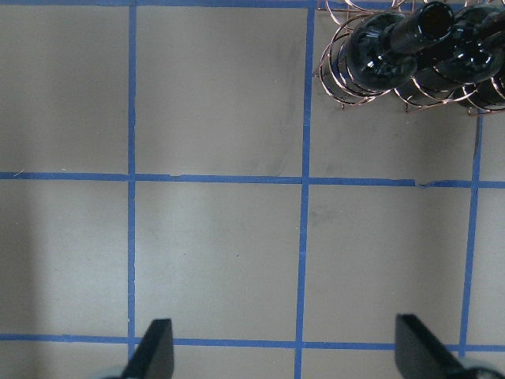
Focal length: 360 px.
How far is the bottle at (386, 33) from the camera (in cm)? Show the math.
Real size: about 5.9 cm
Opposite edges: (368, 17), (416, 59)
Size in pixels = sqrt((416 - 368)^2 + (59 - 17)^2) = 64 px
Distance from the camera = focal length * real size / size in pixels = 360 * 5.9 / 64 = 33.2 cm
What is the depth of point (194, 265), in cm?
52.3
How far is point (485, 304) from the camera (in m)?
0.52
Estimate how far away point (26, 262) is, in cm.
52.6
